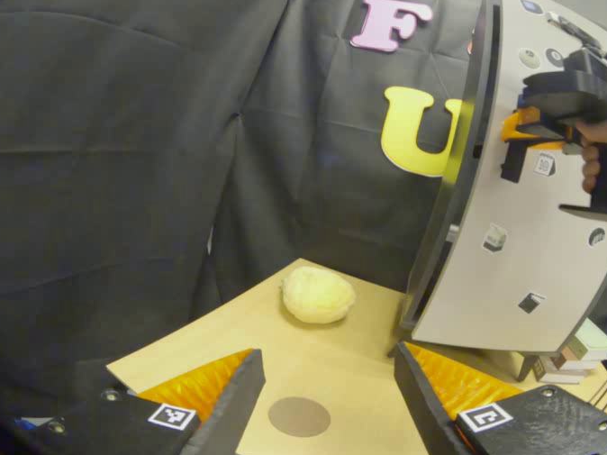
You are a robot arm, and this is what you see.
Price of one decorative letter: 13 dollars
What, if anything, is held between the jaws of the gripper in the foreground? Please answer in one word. Nothing
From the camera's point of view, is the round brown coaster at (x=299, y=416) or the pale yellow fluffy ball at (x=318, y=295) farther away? pale yellow fluffy ball
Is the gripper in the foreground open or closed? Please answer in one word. Open
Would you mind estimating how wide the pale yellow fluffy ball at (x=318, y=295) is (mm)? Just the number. 189
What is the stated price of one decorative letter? The stated price of one decorative letter is 13 dollars.
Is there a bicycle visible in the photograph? No, there is not.
